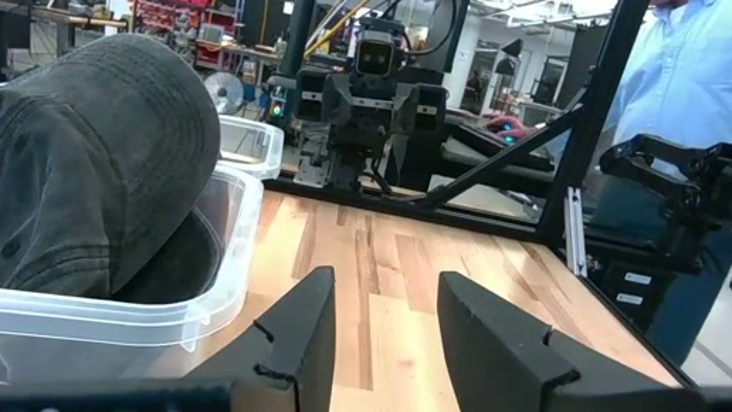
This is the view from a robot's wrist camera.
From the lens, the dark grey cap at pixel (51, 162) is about 21 cm away.
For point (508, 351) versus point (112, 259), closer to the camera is point (508, 351).
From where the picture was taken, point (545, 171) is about 79 cm away.
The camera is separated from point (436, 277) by 55 cm.
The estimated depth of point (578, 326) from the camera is 51 cm.
